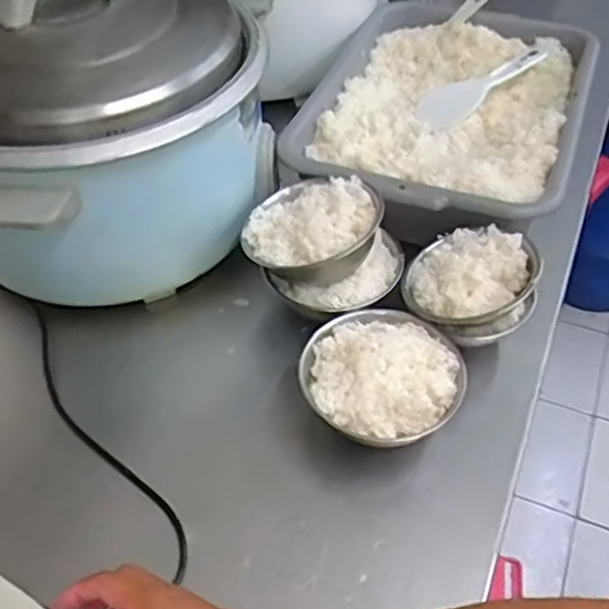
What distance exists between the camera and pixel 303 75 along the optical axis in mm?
1148

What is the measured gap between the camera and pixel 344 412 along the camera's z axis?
678 millimetres

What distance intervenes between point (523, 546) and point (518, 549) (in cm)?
1.5

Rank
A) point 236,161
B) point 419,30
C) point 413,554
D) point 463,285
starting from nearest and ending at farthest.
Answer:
1. point 413,554
2. point 463,285
3. point 236,161
4. point 419,30

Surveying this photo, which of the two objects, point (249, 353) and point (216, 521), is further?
point (249, 353)

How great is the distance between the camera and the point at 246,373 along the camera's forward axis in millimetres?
818

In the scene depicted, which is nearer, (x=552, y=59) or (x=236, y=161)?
(x=236, y=161)

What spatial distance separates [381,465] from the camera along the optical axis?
72.2 cm

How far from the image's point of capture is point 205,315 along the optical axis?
87.7cm

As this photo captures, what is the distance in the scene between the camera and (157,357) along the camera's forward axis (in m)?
0.836

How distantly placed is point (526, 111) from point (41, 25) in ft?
2.216

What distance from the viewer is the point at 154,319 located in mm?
883

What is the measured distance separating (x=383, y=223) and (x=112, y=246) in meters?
0.344

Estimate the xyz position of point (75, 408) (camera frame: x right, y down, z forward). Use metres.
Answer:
(-0.263, 0.119, 0.783)

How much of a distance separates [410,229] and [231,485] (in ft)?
1.309

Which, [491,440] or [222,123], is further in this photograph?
[491,440]

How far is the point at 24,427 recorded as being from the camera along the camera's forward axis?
0.766 metres

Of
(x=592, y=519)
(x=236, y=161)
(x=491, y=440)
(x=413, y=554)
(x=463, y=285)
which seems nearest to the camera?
(x=413, y=554)

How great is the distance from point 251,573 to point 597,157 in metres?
1.119

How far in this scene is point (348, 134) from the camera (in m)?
0.959

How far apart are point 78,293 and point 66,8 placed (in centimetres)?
33.4

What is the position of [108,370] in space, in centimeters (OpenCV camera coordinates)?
(-23.5, 8.0, 81.8)

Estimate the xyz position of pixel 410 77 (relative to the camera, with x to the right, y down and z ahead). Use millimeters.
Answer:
(178, -380, 1117)
